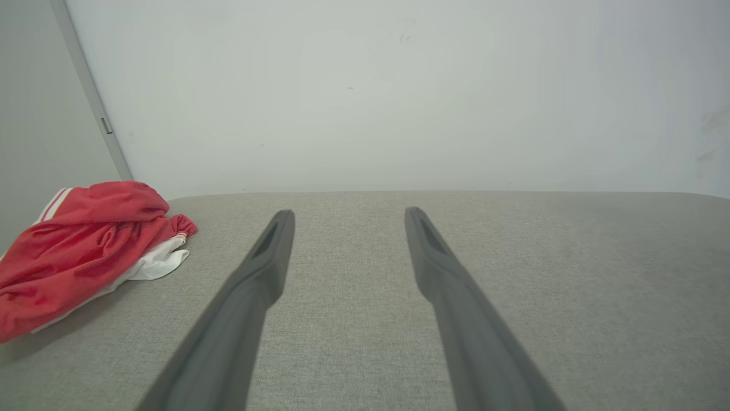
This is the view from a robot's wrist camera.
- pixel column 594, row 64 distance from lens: 552 mm
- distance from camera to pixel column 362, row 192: 493 mm
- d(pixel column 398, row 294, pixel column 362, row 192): 249 mm
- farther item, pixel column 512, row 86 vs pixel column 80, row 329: Pixel column 512, row 86
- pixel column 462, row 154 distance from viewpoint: 636 mm
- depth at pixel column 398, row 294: 268 mm
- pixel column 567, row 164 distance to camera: 644 mm
